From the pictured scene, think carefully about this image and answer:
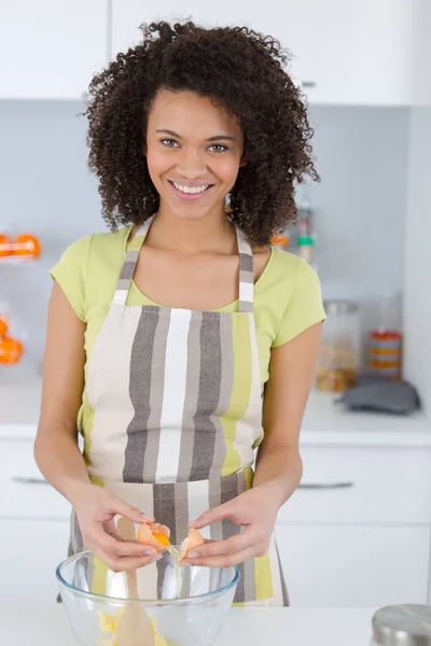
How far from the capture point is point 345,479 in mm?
2270

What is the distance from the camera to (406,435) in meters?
2.24

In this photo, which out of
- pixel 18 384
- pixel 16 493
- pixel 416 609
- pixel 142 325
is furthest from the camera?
pixel 18 384

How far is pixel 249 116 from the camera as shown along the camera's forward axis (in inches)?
54.0

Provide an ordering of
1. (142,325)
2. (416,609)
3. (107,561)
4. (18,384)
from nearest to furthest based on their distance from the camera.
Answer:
(416,609) → (107,561) → (142,325) → (18,384)

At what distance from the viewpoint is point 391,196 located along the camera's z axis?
2.77m

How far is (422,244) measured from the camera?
2508 millimetres

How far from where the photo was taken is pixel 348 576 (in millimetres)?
2293

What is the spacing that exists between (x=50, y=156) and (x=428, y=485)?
1419mm

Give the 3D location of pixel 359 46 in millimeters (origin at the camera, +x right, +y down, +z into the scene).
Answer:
(359, -690, 2371)

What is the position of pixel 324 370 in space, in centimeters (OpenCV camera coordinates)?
(31, 13, 267)

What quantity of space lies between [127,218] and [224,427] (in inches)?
15.4

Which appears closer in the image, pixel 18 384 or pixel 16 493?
pixel 16 493

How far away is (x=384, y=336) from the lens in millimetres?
2703

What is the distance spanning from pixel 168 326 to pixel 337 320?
4.33 feet

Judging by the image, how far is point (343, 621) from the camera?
3.72ft

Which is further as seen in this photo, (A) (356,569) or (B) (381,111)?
(B) (381,111)

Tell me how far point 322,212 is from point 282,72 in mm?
1358

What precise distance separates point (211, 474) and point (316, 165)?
151cm

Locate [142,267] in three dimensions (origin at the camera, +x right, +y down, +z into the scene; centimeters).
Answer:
(-11, -9, 149)

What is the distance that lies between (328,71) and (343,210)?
1.70 ft

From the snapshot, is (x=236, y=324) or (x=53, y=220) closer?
(x=236, y=324)

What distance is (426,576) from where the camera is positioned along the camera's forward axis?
229cm
